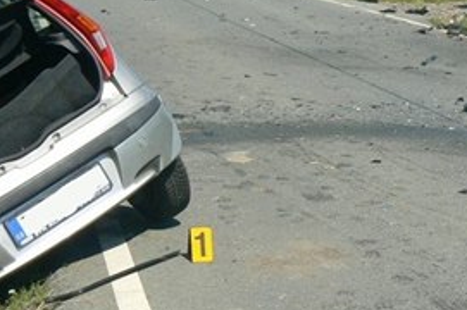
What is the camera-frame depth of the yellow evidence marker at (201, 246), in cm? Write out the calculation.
Edges: (201, 225), (201, 263)
Physical size across the view ~ 19.8 cm
Apparent size = 263 - 225 = 38 px
Focal length ~ 1210 px
Distance from the camera = focal length * physical size / apparent size = 1210 * 19.8 / 38 = 630.5 cm
